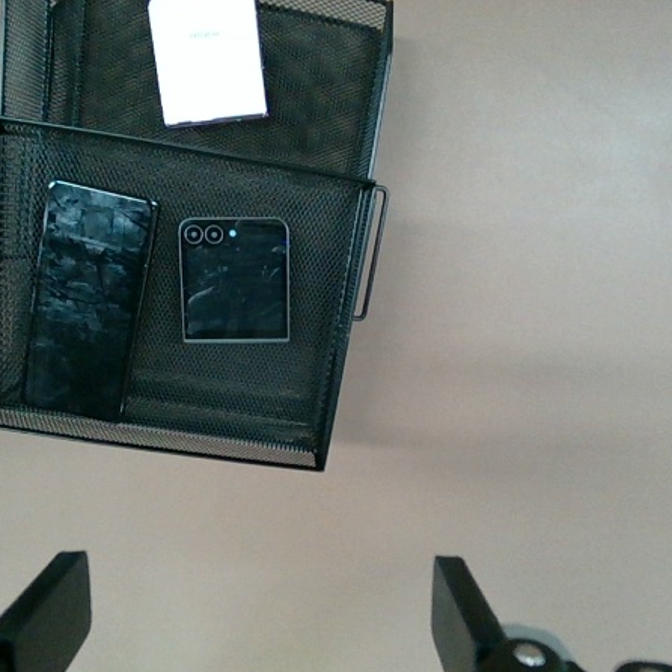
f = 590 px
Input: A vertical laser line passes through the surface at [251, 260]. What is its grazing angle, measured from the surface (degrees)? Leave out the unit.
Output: 86
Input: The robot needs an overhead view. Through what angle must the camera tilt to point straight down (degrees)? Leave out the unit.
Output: 12
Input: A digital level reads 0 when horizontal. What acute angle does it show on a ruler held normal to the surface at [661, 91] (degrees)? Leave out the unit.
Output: 90
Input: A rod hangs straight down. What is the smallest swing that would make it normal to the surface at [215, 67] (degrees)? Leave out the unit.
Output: 1
